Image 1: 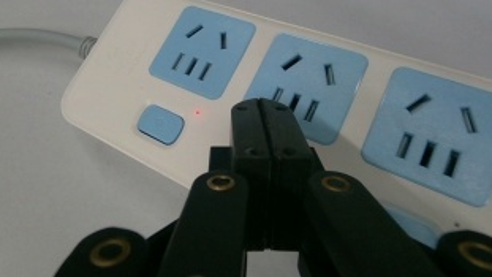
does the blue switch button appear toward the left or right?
left

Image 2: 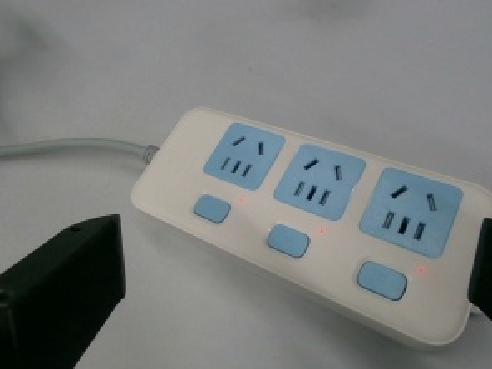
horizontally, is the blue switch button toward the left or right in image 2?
right

